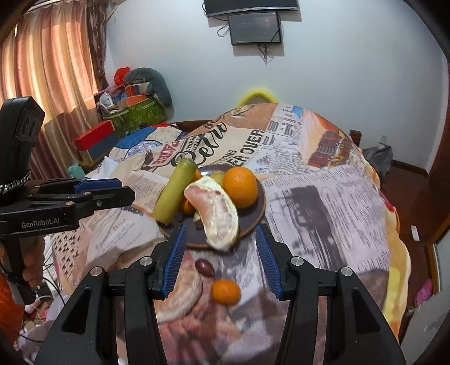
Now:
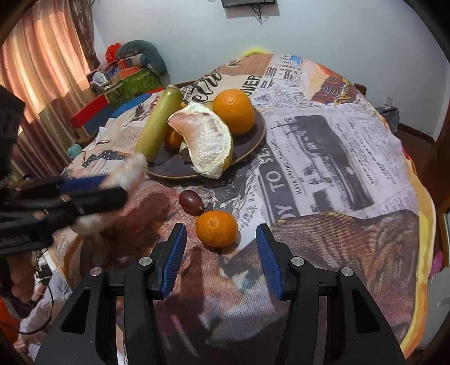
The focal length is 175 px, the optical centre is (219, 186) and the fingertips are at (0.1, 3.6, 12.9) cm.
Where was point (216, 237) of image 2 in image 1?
[226, 299]
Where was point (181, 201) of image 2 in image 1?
[197, 266]
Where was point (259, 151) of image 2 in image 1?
[258, 224]
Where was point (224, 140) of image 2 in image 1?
[232, 220]
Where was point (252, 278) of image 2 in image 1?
[249, 323]
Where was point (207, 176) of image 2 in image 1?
[218, 249]
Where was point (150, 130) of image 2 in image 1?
[167, 199]
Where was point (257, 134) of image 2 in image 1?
[258, 207]
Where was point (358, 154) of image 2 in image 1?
[341, 222]
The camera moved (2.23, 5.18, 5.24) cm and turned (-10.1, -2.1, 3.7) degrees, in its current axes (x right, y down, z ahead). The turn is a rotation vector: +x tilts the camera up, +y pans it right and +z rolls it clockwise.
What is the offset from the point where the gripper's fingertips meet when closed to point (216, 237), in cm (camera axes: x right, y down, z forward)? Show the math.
In image 1: (226, 299)
Lens distortion: too large to triangulate
Depth ≈ 12.3 cm
Right of the camera = (x - centre x) * depth / focal length = (216 - 219) * 12.3 / 175 = -0.2 cm
Down from the camera = (y - centre y) * depth / focal length = (237 - 186) * 12.3 / 175 = 3.6 cm
From the fingertips = (right, down, depth) - fingertips = (-0.2, 3.6, 12.3) - (0.1, 3.6, 12.9) = (-0.3, 0.0, -0.6) cm
Is that point where the fingertips would close? yes
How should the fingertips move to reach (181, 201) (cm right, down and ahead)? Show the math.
In image 1: (197, 266)
Lens distortion: too large to triangulate
Depth ≈ 16.9 cm
Right of the camera = (x - centre x) * depth / focal length = (181 - 219) * 16.9 / 175 = -3.7 cm
Down from the camera = (y - centre y) * depth / focal length = (201 - 186) * 16.9 / 175 = 1.4 cm
From the fingertips = (right, down, depth) - fingertips = (-3.7, 1.4, 16.9) - (0.1, 3.6, 12.9) = (-3.8, -2.2, 4.0) cm
Is that point where the fingertips would close? no
